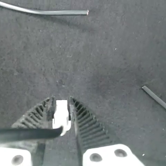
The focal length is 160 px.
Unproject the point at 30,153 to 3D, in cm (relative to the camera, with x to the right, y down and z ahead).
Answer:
(-2.5, 3.3, 7.3)

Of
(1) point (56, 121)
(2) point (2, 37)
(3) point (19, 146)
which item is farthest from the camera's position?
(2) point (2, 37)

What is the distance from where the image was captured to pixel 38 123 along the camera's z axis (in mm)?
97

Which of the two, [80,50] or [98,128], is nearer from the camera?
[98,128]

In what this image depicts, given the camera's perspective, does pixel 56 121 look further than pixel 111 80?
No

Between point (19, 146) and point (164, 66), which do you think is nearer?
point (19, 146)

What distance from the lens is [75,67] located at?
17.8cm

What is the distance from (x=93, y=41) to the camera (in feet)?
0.576

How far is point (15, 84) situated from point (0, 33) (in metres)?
0.061

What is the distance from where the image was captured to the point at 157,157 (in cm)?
19.6

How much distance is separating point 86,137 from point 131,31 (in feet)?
0.434

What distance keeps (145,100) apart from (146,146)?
5.5cm

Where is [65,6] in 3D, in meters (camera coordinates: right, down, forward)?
(-0.019, -0.083, 0.170)

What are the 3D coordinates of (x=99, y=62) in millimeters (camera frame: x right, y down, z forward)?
(18, -23, 178)

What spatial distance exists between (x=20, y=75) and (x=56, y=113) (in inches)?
3.38

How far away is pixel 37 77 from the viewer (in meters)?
0.179

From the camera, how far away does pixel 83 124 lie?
0.321 feet

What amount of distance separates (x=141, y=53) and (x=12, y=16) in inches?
5.84

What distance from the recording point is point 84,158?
0.074 metres

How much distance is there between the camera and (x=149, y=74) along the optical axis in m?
0.182

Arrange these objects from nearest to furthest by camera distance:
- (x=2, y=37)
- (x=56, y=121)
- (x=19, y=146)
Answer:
(x=19, y=146)
(x=56, y=121)
(x=2, y=37)

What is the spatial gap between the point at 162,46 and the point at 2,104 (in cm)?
19.3

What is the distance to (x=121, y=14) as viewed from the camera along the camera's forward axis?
0.173 meters
